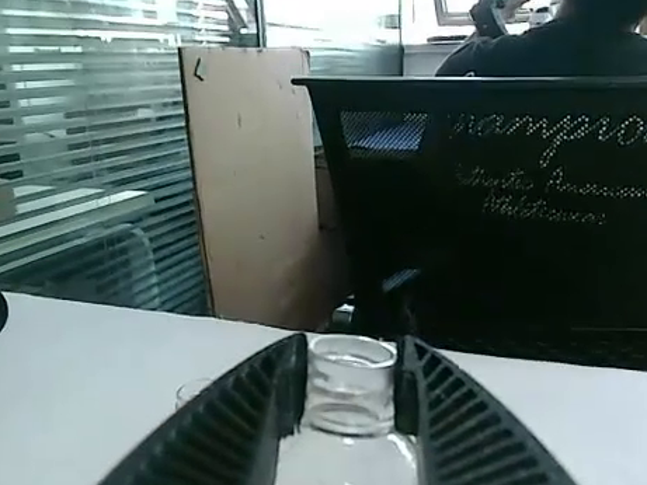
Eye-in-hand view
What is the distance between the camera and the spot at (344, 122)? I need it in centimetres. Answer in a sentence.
The spot at (344, 122) sits 69.7 centimetres from the camera.

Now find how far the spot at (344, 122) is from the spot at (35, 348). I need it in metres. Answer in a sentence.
From the spot at (35, 348) to the spot at (344, 122) it is 0.372 metres.

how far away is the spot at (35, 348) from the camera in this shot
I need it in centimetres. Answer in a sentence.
Relative to the camera, the spot at (35, 348) sits at a depth of 53.9 centimetres.

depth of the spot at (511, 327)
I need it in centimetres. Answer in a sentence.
Looking through the camera, the spot at (511, 327) is about 74.8 centimetres away.

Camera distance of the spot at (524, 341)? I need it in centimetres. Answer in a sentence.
From the lens, the spot at (524, 341) is about 74.8 centimetres away.

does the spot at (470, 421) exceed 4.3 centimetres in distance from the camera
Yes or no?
Yes

